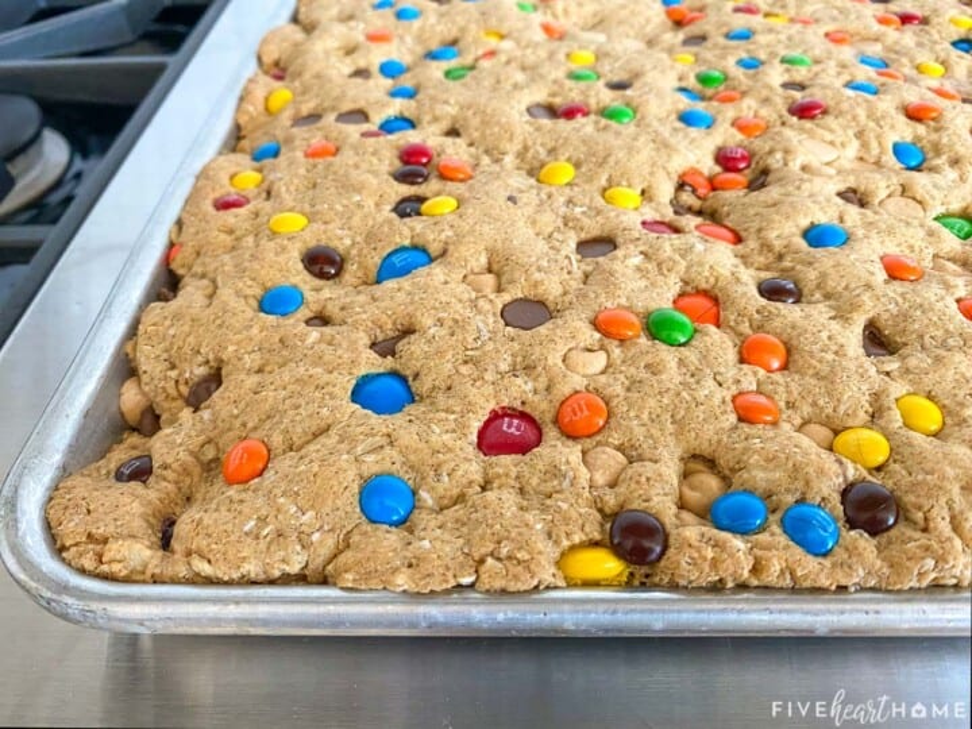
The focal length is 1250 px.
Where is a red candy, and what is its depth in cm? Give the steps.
Location: (508, 432)
Edge pixels: (477, 436), (540, 429)
Size in the image = sqrt((540 - 477)^2 + (436 - 429)^2) = 63 px
Real size: about 1.4 cm
Distance = focal length * real size / size in the image = 1250 * 1.4 / 63 = 27.8 cm
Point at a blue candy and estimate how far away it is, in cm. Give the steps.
Location: (739, 512)
Edge pixels: (709, 512), (767, 513)
Size in the image = sqrt((767 - 709)^2 + (513 - 512)^2) = 58 px
Real size: about 1.2 cm
Distance = focal length * real size / size in the image = 1250 * 1.2 / 58 = 25.9 cm
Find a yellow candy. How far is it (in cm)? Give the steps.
Location: (593, 566)
Edge pixels: (558, 563), (627, 570)
Size in the image = sqrt((627 - 558)^2 + (570 - 563)^2) = 69 px
Real size: about 1.4 cm
Distance = focal length * real size / size in the image = 1250 * 1.4 / 69 = 25.4 cm
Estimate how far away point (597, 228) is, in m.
0.327
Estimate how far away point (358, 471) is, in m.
0.273
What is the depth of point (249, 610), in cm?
25.3
